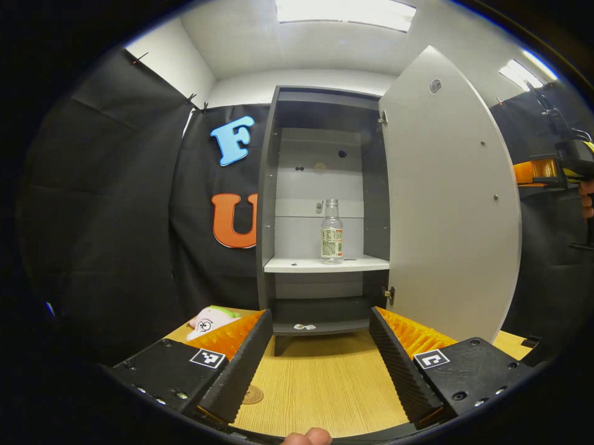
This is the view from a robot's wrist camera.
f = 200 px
how far away is the point near [211, 321] from the camera in this shot
Measure in mm. Leave out the unit.
541
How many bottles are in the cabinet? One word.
One
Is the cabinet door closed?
No, it's wide open.
How far are the point at [348, 90] and the point at [231, 259] from each other in mm? Leave out the unit.
932
Which is closer: the bottle near [331, 231], the cabinet door near [450, 198]?
cabinet door
Let me know the depth of the point at [348, 90]. Measure in mm. Leave out the unit.
508
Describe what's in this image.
A fisheye view from a gripper with orange-lined fingers facing an open grey cabinet on a wooden surface, with a clear bottle on its white shelf and colored letters on the black curtain to the left.
